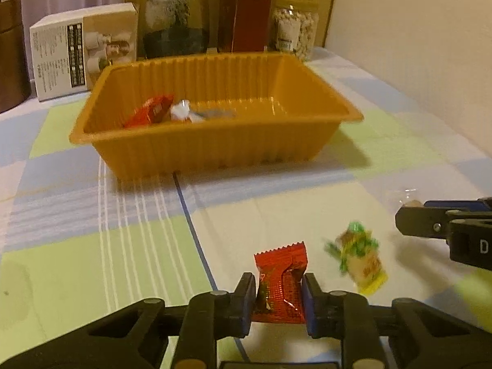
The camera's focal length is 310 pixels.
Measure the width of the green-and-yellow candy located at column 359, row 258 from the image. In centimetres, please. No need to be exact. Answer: roughly 5 centimetres
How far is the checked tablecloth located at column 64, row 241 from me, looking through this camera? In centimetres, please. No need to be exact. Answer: I'd estimate 20 centimetres.
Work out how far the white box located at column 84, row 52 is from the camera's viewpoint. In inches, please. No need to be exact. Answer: 14 inches.
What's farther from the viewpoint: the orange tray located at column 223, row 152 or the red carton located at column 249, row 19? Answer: My answer is the red carton.
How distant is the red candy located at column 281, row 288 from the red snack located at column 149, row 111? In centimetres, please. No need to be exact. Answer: The distance is about 28 centimetres.
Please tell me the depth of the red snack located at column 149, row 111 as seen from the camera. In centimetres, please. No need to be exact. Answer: It's 32 centimetres away.
